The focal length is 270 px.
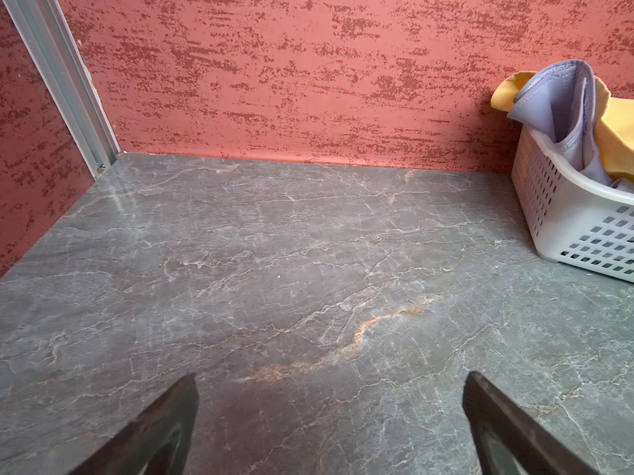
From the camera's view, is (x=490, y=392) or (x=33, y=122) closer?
(x=490, y=392)

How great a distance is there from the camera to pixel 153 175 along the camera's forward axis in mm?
368

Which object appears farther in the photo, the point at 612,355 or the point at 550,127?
the point at 550,127

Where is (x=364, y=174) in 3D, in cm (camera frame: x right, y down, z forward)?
(7.5, -9.0, 40.8)

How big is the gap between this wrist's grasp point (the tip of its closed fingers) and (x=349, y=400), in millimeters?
113

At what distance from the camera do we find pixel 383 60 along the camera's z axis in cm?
35.9

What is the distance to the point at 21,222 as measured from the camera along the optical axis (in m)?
0.32

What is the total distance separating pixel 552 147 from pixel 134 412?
0.42m

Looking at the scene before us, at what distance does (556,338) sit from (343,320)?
0.20 meters

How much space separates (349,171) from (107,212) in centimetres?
30.9

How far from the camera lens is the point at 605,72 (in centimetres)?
37.3

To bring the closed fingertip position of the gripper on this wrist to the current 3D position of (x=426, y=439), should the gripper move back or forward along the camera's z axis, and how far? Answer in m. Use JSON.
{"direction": "forward", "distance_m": 0.081}

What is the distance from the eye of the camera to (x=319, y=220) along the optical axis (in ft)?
1.07

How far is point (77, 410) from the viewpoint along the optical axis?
0.18 metres

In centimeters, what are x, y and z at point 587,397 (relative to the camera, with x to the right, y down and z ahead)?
(21.1, 11.6, 19.8)

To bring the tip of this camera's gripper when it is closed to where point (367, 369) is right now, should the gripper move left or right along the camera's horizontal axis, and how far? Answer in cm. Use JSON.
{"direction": "right", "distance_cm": 3.5}

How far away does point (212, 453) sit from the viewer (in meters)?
0.17

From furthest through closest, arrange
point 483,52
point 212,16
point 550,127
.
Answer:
point 483,52 → point 212,16 → point 550,127

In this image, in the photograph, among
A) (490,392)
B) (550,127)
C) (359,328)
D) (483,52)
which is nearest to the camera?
(490,392)

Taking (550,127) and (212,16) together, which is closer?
(550,127)

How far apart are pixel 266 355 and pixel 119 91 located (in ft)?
1.31

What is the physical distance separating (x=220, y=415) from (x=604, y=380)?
300 mm

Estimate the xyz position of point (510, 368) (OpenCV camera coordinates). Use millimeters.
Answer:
(159, 100, 211)

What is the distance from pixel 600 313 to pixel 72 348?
467mm

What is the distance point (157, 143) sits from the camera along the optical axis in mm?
429

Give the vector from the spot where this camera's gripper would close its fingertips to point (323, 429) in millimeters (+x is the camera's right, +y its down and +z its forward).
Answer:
(1, 68, 83)

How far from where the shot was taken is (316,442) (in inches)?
6.76
